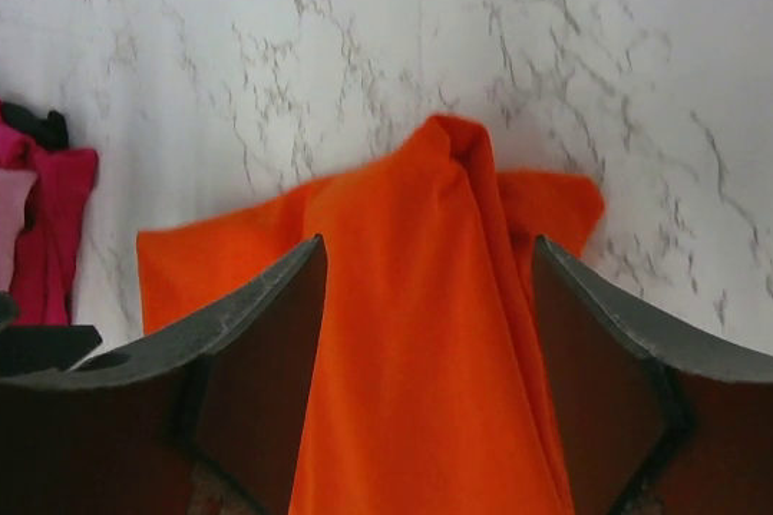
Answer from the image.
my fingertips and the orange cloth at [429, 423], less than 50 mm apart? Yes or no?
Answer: no
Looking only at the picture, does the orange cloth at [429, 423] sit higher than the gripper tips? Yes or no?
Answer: no
